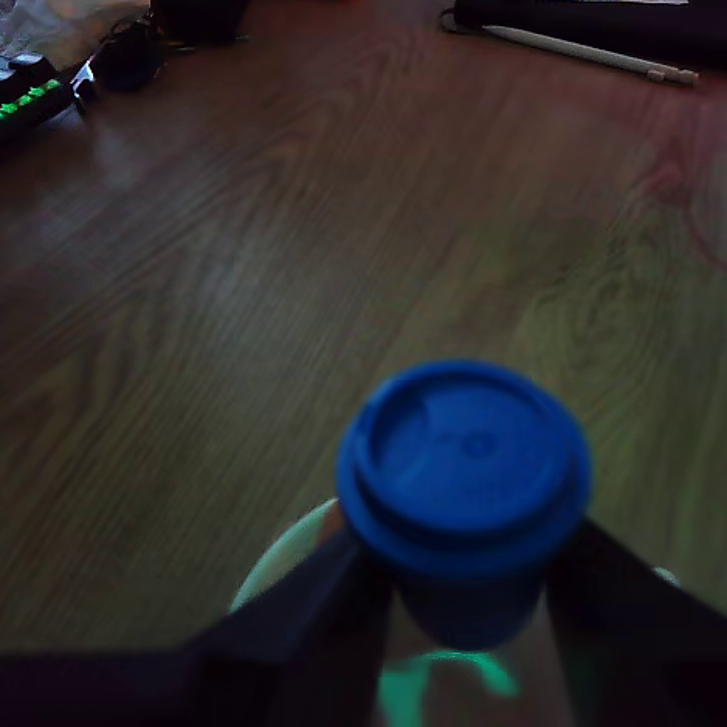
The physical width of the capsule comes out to 33 mm.
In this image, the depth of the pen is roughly 459 mm.
